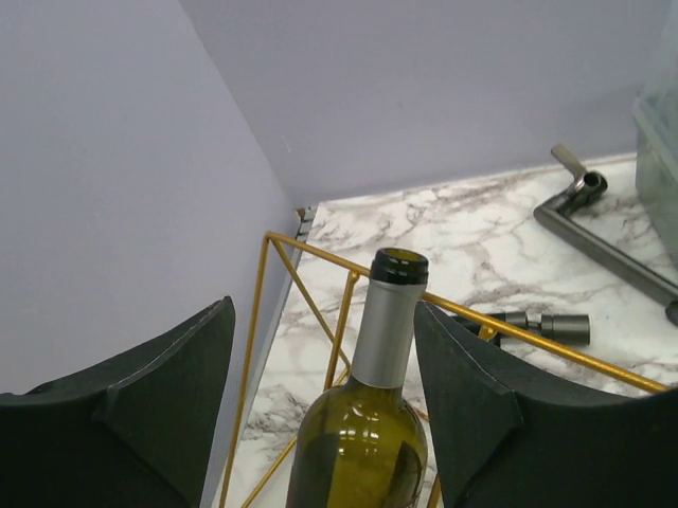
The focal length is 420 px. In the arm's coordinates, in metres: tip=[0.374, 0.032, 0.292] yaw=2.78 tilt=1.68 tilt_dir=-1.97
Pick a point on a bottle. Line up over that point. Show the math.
Bottle: pixel (361, 454)
Spot straight below the gripper: (386, 423)
Error right in the image ~ -0.013 m
Error up in the image ~ -0.013 m
Image right, in the arm's axes = (cos(yaw), sin(yaw)) = (cos(2.78), sin(2.78)) = (-0.935, 0.354)
Image up, in the arm's axes = (-sin(yaw), cos(yaw)) = (-0.354, -0.935)
Move = error right * image right + error up * image up = -0.013 * (-0.935, 0.354) + (-0.013) * (-0.354, -0.935) = (0.017, 0.008) m
New position = tip + move = (0.374, 0.032) + (0.017, 0.008) = (0.391, 0.040) m
Length of the move = sqrt(0.017**2 + 0.008**2) = 0.019 m
Lined up to begin with (within 0.02 m)? 0.019 < 0.02, so yes
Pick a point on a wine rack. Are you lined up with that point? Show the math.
Wine rack: pixel (491, 327)
Spot straight below the gripper: (386, 423)
Error right in the image ~ 0.060 m
Error up in the image ~ 0.023 m
Image right, in the arm's axes = (cos(yaw), sin(yaw)) = (cos(2.78), sin(2.78)) = (-0.935, 0.354)
Image up, in the arm's axes = (-sin(yaw), cos(yaw)) = (-0.354, -0.935)
Move = error right * image right + error up * image up = 0.060 * (-0.935, 0.354) + 0.023 * (-0.354, -0.935) = (-0.064, 0.000) m
New position = tip + move = (0.374, 0.032) + (-0.064, 0.000) = (0.310, 0.032) m
Length of the move = sqrt((-0.064)**2 + 0.000**2) = 0.064 m
Lined up (within 0.02 m)? 0.064 >= 0.02, so no
